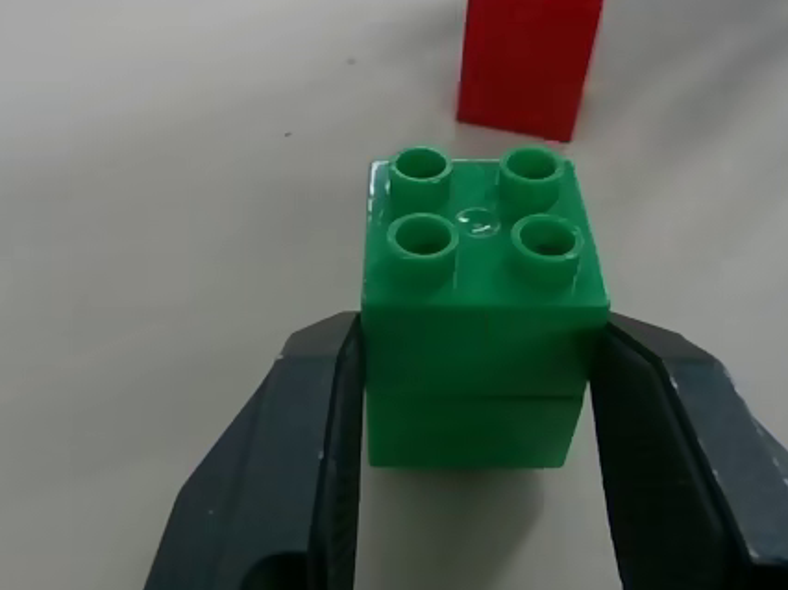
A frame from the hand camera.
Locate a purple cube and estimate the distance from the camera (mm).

can't see any purple cube

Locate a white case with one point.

not found

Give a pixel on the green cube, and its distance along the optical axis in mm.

column 485, row 291, 93 millimetres

